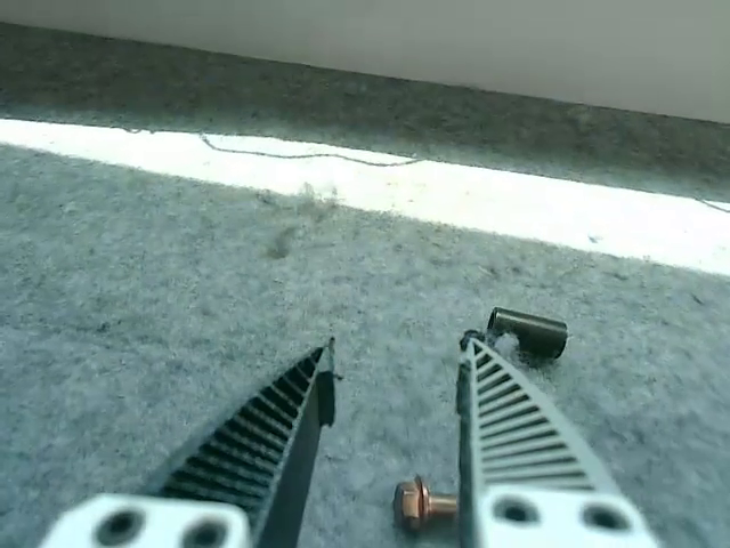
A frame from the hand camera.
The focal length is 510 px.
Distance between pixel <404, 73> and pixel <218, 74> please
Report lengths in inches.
6.1 in
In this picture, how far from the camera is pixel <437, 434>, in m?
0.220 m
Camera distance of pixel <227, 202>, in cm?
31.3 cm
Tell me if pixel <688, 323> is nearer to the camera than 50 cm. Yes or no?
yes
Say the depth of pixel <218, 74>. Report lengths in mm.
421 mm
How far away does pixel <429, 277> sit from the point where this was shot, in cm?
28.2 cm
